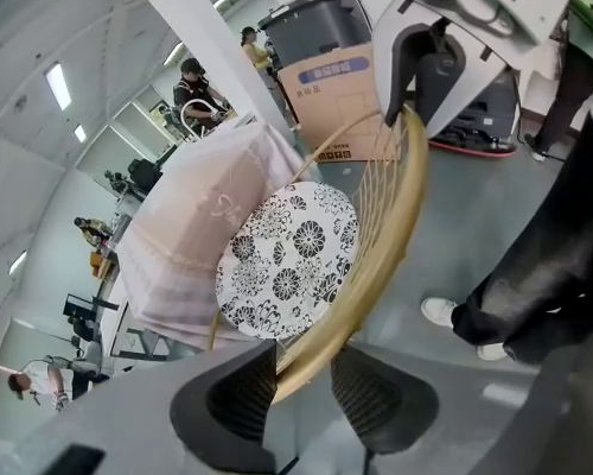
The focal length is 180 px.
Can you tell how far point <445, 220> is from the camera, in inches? About 27.9 inches from the camera.
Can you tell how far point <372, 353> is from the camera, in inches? About 2.6 inches from the camera.
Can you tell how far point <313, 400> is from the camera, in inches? About 22.9 inches from the camera.
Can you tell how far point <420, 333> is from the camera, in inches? About 21.7 inches from the camera.
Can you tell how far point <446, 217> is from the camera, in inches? About 28.0 inches from the camera.
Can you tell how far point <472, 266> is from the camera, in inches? About 22.0 inches from the camera.
